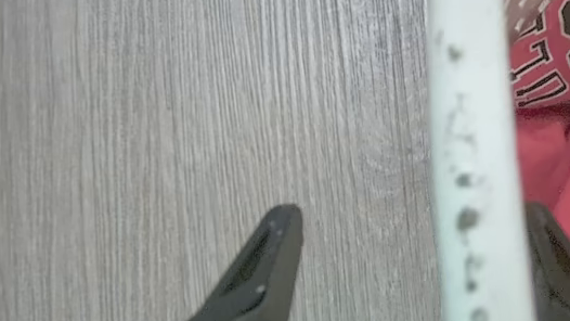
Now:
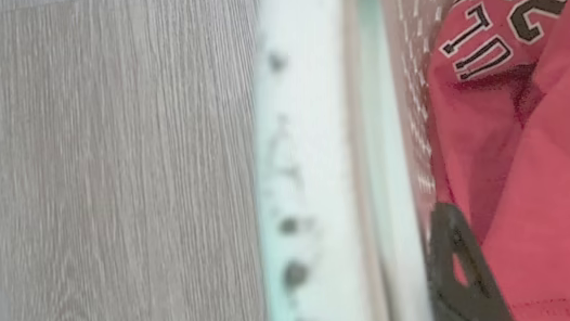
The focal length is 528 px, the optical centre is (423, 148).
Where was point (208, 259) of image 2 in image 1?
out of view
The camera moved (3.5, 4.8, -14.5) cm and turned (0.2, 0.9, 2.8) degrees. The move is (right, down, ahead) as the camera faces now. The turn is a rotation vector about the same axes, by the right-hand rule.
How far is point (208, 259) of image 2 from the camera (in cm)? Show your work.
In image 1: out of view, so can't triangulate
Estimated depth ≈ 36.0 cm
